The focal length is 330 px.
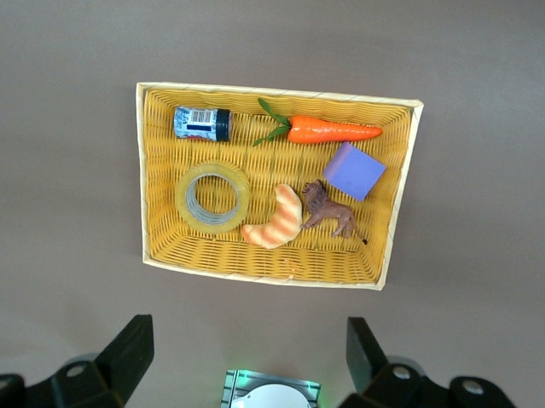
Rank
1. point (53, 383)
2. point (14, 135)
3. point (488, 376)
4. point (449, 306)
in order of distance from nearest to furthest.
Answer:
point (53, 383)
point (14, 135)
point (449, 306)
point (488, 376)

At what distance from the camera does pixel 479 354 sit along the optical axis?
624 millimetres

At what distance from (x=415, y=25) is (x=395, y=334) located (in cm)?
52.7

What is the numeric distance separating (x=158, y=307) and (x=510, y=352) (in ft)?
2.214

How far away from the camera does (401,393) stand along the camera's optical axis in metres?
0.094

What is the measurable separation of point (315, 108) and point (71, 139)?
1.300ft

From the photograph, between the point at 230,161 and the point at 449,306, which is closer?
the point at 230,161

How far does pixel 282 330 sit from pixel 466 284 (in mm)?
345

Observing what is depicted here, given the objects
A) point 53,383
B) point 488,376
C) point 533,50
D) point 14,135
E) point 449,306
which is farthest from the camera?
point 488,376

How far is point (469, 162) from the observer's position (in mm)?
523

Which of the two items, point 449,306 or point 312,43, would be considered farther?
point 449,306

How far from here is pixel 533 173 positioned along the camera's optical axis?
0.525 metres

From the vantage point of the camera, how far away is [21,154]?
54.6 cm

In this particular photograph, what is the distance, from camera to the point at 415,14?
1.536 feet

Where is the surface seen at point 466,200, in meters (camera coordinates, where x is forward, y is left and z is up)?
(0.541, -0.322, 0.006)

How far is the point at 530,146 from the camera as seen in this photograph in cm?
51.3

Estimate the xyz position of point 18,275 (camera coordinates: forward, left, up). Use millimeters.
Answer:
(611, 473, -133)

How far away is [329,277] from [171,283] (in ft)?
0.947

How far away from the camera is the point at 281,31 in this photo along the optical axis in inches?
18.94

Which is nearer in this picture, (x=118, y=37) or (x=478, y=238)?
(x=118, y=37)

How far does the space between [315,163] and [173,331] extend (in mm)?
420

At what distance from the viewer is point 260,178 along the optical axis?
54.0 centimetres

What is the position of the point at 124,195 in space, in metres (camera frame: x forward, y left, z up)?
(0.561, 0.252, 0.014)
